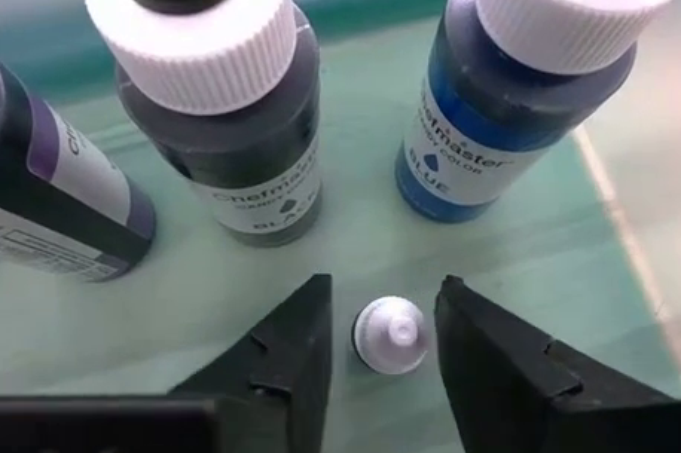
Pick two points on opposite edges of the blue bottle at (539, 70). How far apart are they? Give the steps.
Physical size ≈ 3.1 cm
Endpoints: (445, 12), (598, 106)
Apparent size = √((598 − 445)² + (106 − 12)²) = 180 px
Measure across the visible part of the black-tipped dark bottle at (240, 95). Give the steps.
Physical size ≈ 3.2 cm
Endpoints: (120, 97), (318, 94)
Apparent size = √((318 − 120)² + (97 − 94)²) = 198 px
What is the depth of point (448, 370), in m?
0.10
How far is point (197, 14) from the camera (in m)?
0.06
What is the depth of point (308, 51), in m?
0.08
